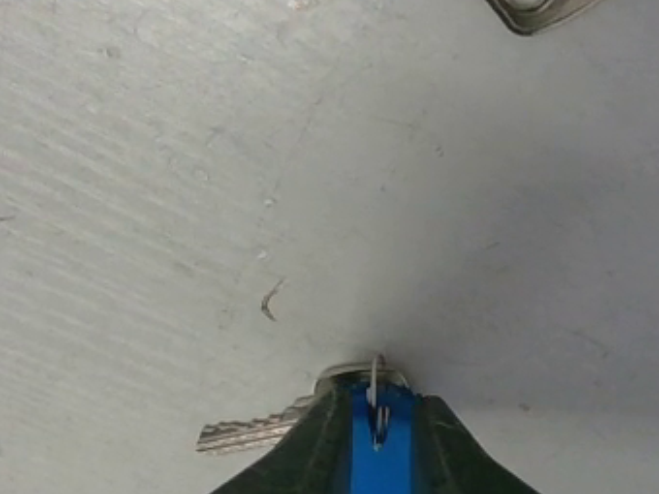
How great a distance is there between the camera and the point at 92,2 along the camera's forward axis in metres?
0.120

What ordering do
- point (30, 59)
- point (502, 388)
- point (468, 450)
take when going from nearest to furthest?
point (468, 450)
point (30, 59)
point (502, 388)

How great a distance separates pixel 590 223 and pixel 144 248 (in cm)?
8.0

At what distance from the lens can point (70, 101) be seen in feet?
0.426

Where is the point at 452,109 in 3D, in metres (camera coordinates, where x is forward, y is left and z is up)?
(0.120, -0.019, 0.021)

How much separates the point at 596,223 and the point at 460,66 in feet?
0.118

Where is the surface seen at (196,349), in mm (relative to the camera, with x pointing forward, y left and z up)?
(157, 27, -21)

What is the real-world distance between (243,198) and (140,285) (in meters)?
0.030

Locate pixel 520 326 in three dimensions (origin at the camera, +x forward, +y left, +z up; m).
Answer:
(0.141, -0.036, -0.015)

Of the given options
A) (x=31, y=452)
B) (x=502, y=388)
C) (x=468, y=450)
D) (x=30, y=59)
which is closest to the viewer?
(x=468, y=450)

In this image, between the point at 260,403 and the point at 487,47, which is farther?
the point at 260,403

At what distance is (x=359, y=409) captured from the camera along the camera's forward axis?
150mm

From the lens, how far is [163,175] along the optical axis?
13.5cm

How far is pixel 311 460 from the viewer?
0.101 metres

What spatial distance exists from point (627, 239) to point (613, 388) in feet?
0.117

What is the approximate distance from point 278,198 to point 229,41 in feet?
0.090

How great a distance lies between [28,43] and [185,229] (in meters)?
0.038

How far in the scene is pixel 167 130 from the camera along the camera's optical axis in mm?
130

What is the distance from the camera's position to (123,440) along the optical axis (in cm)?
17.7

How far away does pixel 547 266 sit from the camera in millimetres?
133

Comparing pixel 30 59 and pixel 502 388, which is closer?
pixel 30 59

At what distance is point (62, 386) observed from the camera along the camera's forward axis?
169mm
